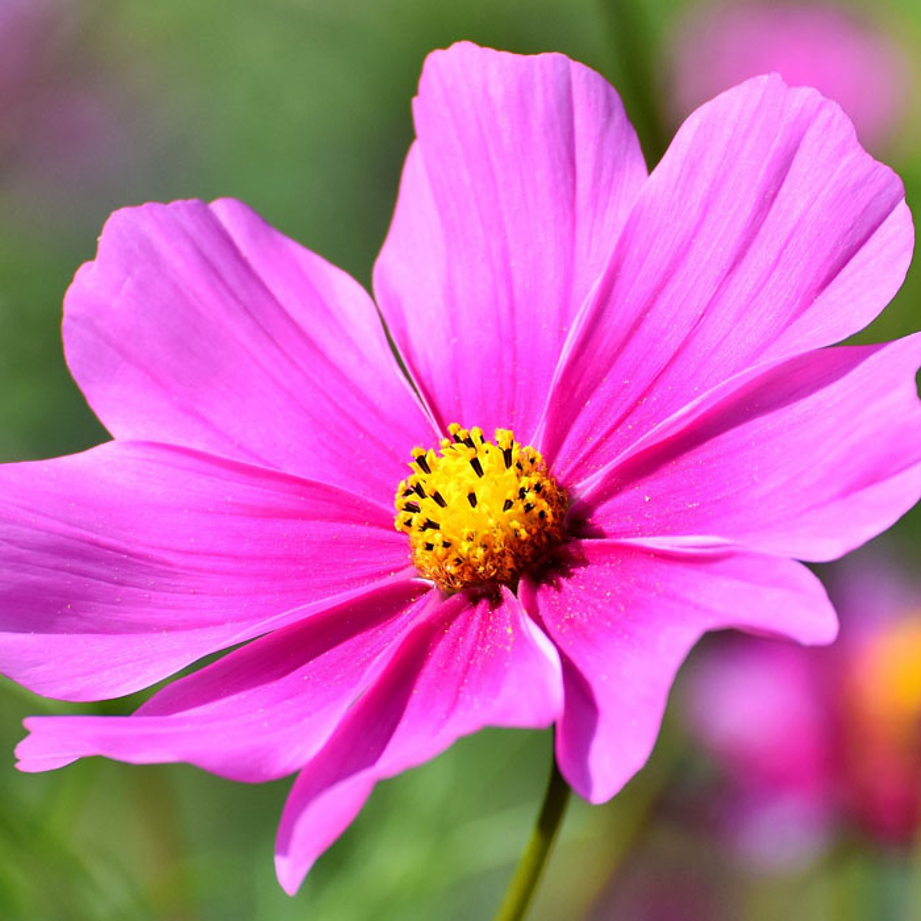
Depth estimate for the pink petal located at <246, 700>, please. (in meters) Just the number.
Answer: 0.16
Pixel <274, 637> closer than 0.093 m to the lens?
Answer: no
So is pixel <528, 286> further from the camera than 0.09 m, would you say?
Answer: yes
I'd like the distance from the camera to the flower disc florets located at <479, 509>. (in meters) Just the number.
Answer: 0.17
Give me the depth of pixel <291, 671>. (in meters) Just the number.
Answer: 0.16
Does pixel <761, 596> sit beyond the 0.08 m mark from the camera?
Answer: yes
